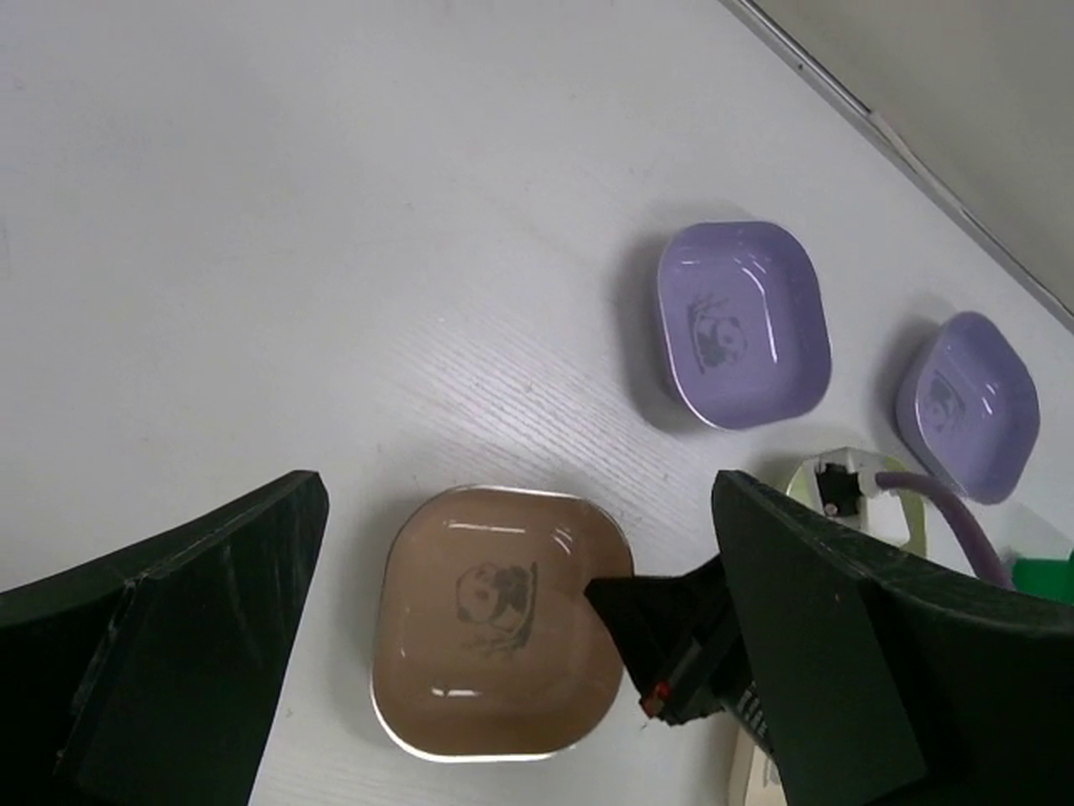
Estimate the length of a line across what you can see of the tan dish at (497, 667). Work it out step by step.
Real span ≈ 14.9 cm
Opposite edges: (488, 760), (515, 491)
Span in the image = √((515 − 488)² + (760 − 491)²) = 270 px
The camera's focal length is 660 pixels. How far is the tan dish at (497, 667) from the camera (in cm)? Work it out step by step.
Distance from the camera = focal length × real span / span in the image = 660 × 14.9 / 270 = 36.4 cm
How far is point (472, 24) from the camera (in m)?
0.423
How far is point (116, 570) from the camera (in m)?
0.088
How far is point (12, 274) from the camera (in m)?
0.312
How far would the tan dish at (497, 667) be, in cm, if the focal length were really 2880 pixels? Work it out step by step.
Distance from the camera = focal length × real span / span in the image = 2880 × 14.9 / 270 = 158.9 cm
